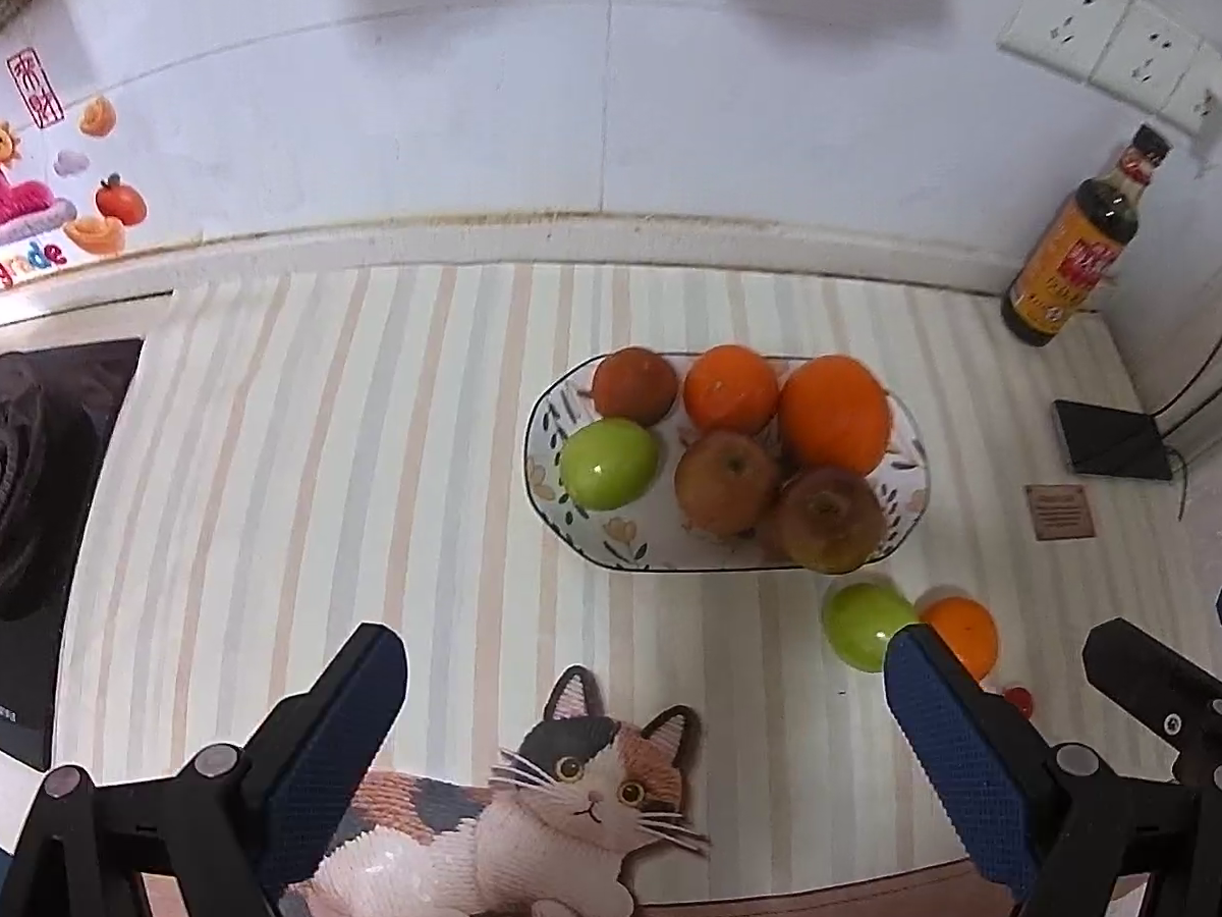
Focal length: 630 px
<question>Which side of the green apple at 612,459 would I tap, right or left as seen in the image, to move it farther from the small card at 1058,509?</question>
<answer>right</answer>
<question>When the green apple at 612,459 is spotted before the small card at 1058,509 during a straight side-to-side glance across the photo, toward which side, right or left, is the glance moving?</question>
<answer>right</answer>
